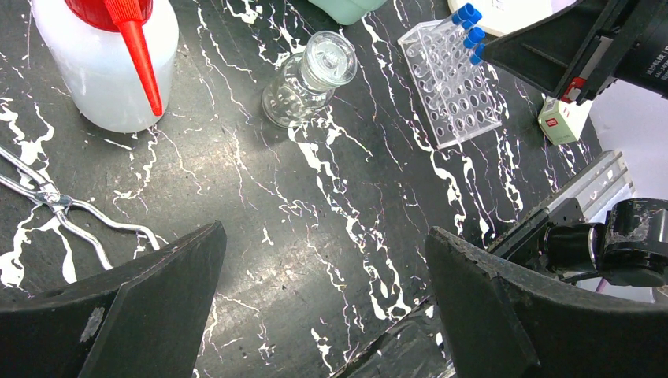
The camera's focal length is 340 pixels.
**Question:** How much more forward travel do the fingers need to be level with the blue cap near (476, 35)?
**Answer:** 22.8 centimetres

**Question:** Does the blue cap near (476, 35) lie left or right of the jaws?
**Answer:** right

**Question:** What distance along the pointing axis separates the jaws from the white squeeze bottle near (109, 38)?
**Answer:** 6.3 centimetres

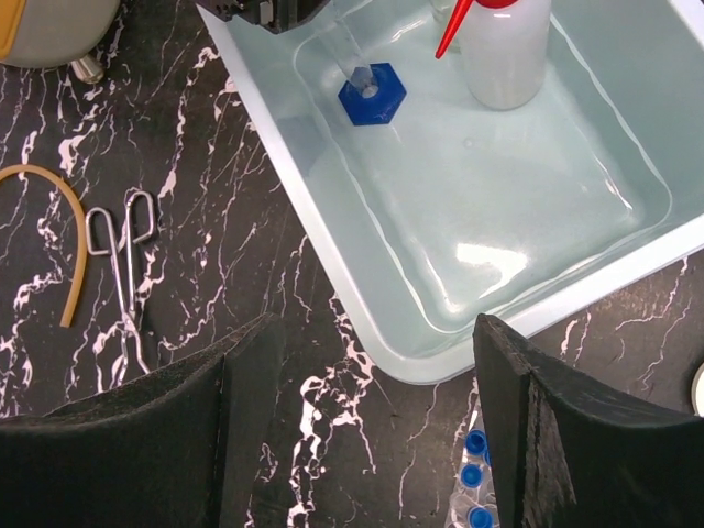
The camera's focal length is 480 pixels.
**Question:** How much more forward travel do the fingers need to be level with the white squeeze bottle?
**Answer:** 19.9 centimetres

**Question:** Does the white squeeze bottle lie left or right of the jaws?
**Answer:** right

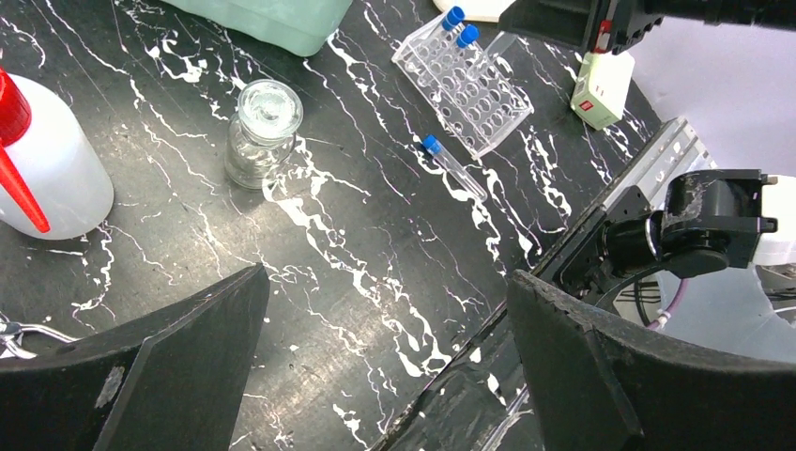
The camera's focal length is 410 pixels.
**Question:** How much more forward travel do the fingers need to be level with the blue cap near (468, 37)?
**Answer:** 25.6 centimetres

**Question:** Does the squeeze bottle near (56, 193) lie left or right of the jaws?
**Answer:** left

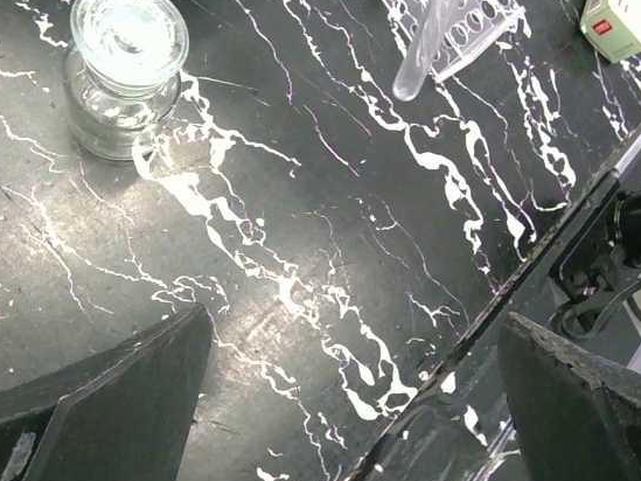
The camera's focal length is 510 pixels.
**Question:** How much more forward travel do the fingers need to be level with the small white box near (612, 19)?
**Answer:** 34.4 centimetres

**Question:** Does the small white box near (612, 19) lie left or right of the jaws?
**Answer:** right

